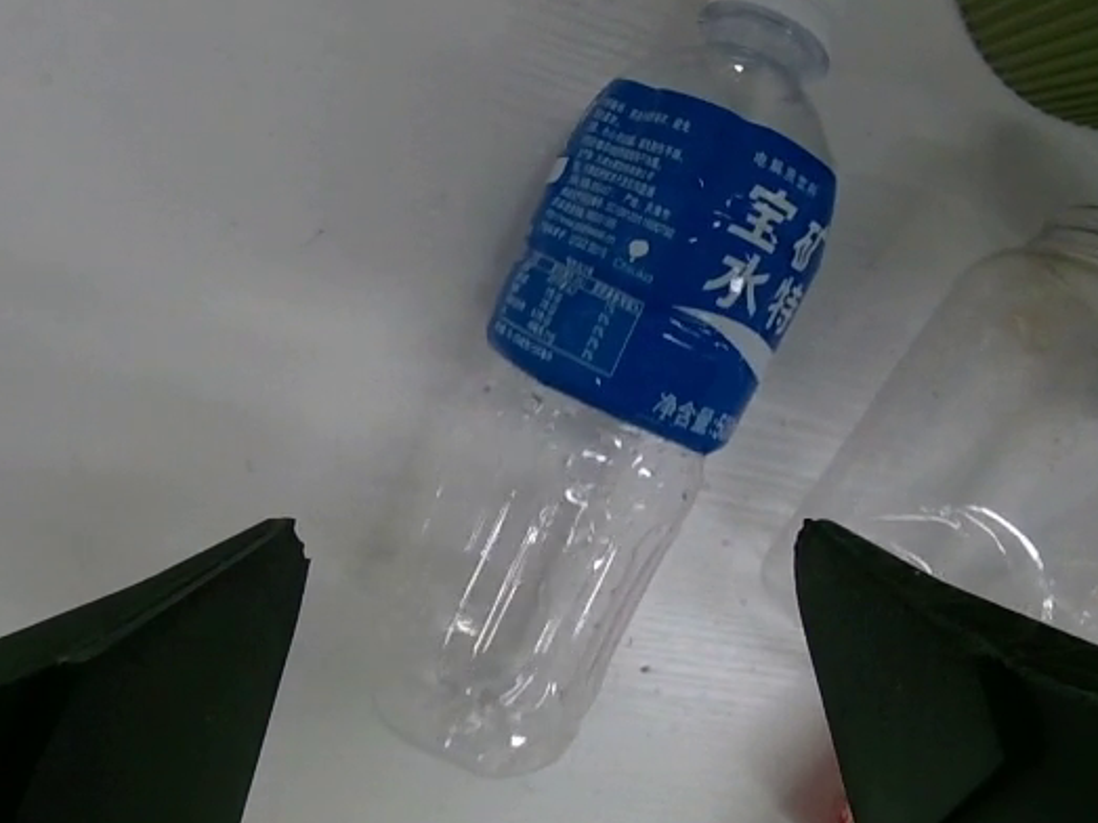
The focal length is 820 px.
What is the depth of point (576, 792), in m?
0.270
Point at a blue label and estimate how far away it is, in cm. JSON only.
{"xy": [658, 286], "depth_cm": 17.1}
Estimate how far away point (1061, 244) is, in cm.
20.2
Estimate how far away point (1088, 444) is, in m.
0.206
